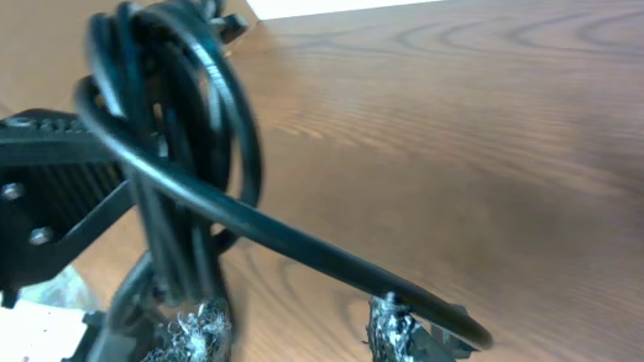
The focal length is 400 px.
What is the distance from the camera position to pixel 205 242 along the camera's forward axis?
0.114m

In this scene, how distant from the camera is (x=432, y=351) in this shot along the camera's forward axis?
71 mm

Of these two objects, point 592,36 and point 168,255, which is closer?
point 168,255

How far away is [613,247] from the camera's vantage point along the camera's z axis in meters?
0.395

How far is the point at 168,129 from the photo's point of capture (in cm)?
11.1

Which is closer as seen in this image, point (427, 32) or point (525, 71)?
point (525, 71)

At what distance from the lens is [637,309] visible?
35.9 cm

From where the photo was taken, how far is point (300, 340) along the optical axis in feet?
1.588

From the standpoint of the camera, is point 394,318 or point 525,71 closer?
point 394,318

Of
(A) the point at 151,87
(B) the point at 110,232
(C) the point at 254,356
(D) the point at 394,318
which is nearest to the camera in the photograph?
(D) the point at 394,318

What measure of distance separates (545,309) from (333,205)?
29.1cm

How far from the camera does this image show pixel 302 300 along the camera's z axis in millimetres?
517

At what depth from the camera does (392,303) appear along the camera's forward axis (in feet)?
0.297

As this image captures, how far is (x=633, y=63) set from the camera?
19.73 inches

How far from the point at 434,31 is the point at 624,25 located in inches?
10.50

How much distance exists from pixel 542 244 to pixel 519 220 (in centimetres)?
3.5

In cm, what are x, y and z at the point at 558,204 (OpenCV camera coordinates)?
(24.9, 2.5, 44.2)

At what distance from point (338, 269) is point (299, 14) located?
3.372 ft

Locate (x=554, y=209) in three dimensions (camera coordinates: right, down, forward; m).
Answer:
(0.244, 0.030, 0.441)

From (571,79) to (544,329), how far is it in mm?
322

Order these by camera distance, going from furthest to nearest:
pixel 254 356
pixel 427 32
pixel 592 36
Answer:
pixel 427 32
pixel 592 36
pixel 254 356

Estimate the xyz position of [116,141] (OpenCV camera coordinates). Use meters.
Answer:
(-0.050, -0.010, 0.094)

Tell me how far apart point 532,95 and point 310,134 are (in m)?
0.339
